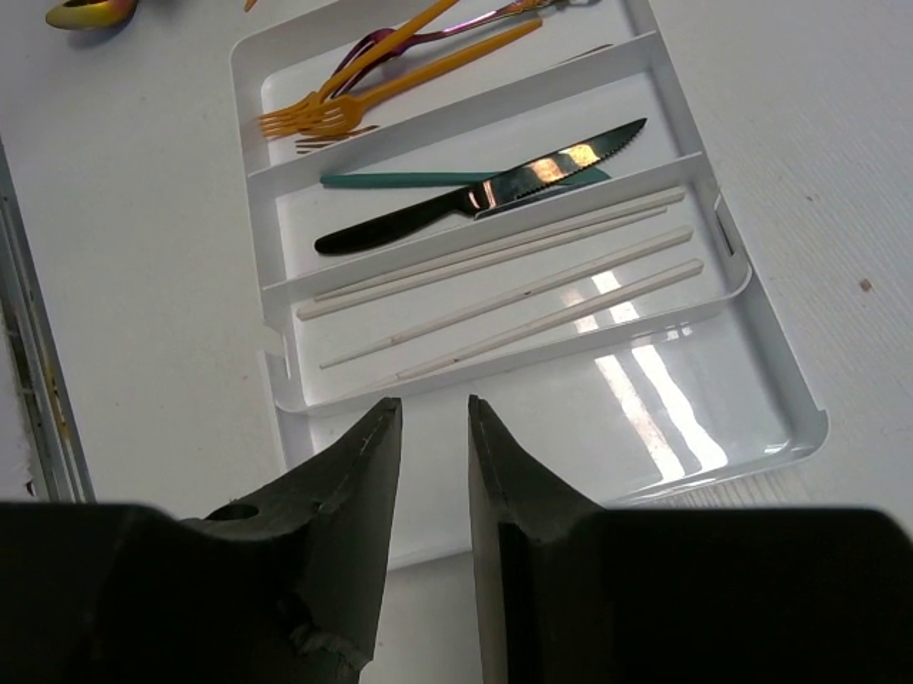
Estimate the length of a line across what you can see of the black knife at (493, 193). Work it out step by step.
Physical size ≈ 20.1 cm
Edge pixels: (325, 256), (629, 143)
Size in pixels = √((629 − 325)² + (256 − 143)²) = 324 px
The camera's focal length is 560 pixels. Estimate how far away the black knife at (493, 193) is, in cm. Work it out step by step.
Distance from the camera = focal length × physical size ÷ size in pixels = 560 × 20.1 ÷ 324 = 34.7 cm
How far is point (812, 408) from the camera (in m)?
0.255
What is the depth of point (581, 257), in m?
0.327
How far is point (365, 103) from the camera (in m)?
0.375
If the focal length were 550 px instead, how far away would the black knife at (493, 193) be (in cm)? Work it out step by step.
Distance from the camera = focal length × physical size ÷ size in pixels = 550 × 20.1 ÷ 324 = 34.1 cm
